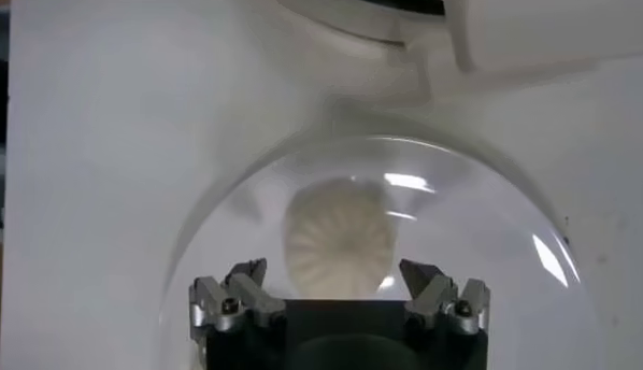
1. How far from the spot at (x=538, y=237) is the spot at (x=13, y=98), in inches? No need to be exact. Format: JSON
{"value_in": 17}
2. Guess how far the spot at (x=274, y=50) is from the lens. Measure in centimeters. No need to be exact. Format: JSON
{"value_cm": 28}
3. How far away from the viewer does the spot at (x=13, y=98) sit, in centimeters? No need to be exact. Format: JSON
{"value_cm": 28}
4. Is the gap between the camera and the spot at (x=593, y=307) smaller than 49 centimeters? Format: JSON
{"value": true}
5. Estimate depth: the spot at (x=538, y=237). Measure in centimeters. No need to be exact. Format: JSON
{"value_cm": 27}
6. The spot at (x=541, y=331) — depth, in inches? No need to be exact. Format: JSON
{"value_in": 11}
